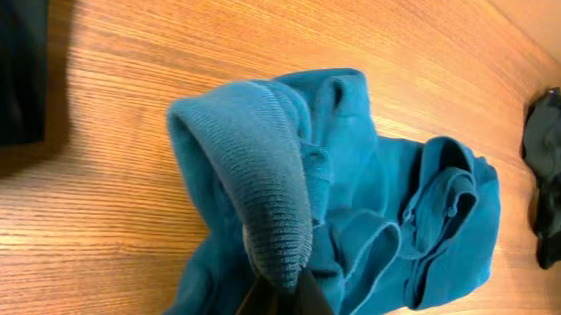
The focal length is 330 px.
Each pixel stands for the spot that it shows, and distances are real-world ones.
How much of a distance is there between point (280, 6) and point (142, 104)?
149mm

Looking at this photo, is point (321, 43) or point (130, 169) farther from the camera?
point (321, 43)

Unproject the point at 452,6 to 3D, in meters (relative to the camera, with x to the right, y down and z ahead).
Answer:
(0.235, -0.206, 0.436)

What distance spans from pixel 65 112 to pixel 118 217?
0.245 ft

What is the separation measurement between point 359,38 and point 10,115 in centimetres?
30.1

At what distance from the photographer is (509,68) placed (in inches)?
20.84

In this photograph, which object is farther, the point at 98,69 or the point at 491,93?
the point at 491,93

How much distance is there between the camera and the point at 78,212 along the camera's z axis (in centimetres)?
20.8

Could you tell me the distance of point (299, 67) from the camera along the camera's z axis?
30.0 cm

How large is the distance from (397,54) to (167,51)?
0.26 metres

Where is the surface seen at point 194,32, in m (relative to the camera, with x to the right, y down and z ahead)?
(-0.065, -0.095, 0.249)

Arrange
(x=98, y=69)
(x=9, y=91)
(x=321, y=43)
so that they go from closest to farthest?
(x=9, y=91), (x=98, y=69), (x=321, y=43)

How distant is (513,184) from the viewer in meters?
0.54

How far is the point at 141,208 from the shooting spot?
0.747 feet

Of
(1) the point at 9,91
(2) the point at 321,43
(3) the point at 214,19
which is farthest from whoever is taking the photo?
(2) the point at 321,43

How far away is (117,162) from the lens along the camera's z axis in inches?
8.67

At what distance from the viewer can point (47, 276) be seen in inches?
7.83

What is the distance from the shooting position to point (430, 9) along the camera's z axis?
410 mm

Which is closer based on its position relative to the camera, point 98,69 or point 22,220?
point 22,220

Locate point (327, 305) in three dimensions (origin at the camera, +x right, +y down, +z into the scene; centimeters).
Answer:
(1.0, 3.1, 6.8)

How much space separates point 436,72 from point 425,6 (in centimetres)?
8.3

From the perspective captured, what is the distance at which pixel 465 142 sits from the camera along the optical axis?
45.5cm

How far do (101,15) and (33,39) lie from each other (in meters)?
0.06
